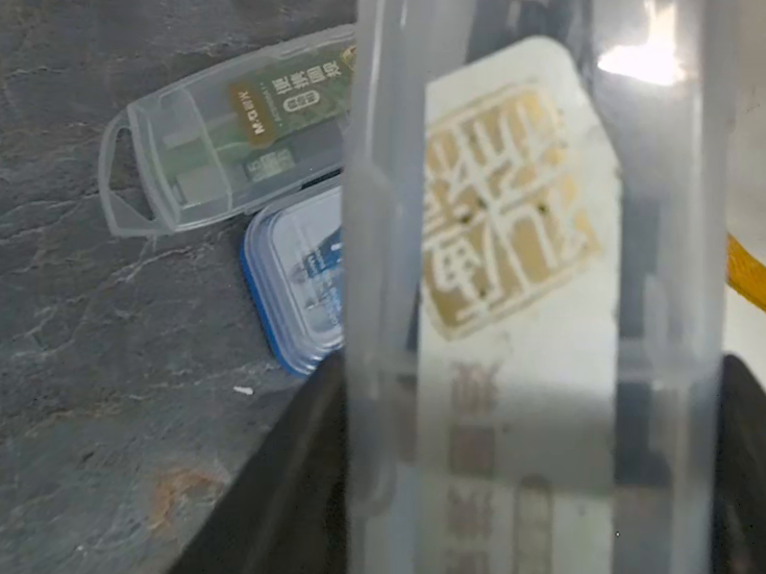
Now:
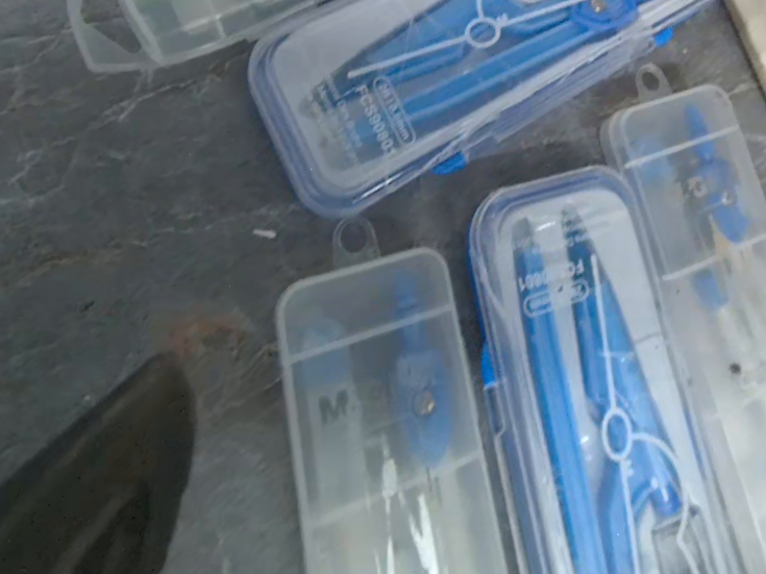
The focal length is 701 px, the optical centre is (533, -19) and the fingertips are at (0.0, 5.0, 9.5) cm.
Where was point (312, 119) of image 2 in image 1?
[299, 285]
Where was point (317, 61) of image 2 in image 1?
[307, 234]
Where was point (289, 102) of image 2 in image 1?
[279, 269]
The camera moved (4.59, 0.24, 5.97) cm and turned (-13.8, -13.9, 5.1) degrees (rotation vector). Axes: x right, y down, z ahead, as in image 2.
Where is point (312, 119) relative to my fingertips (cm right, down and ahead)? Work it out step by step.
In image 1: (299, 285)
Lens distortion: small
Corrected for the turn = (299, 285) rotated by (13.8, 13.9, -5.1) degrees = (505, 101)
Parallax in x = 505 - 312 = 193 px
Pixels from centre = 505 - 533 = -28 px
Depth = (focal length * move right - pixels from centre * move ahead) / parallax = (701 * 4.59 - (-28) * 5.97) / 193 = (3217.59 - (-167.16)) / 193 = 3384.75 / 193 = 17.5 cm
Right of the camera ~ -5.6 cm
Down from the camera ~ 3.2 cm
From the fingertips = (right, down, depth) - fingertips = (-5.6, 3.2, 17.5) - (0.0, 5.0, 9.5) = (-5.6, -1.8, 8.0) cm
Is that point where the fingertips would close? no
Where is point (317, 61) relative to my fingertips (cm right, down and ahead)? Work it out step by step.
In image 1: (307, 234)
Lens distortion: small
Corrected for the turn = (307, 234) rotated by (13.8, 13.9, -5.1) degrees = (506, 58)
Parallax in x = 506 - 317 = 189 px
Pixels from centre = 506 - 533 = -27 px
Depth = (focal length * move right - pixels from centre * move ahead) / parallax = (701 * 4.59 - (-27) * 5.97) / 189 = (3217.59 - (-161.19)) / 189 = 3378.78 / 189 = 17.9 cm
Right of the camera = (x - centre x) * depth / focal length = (317 - 533) * 17.9 / 701 = -5.5 cm
Down from the camera = (y - centre y) * depth / focal length = (61 - (-19)) * 17.9 / 701 = 2.0 cm
From the fingertips = (right, down, depth) - fingertips = (-5.5, 2.0, 17.9) - (0.0, 5.0, 9.5) = (-5.5, -3.0, 8.4) cm
Is that point where the fingertips would close? no
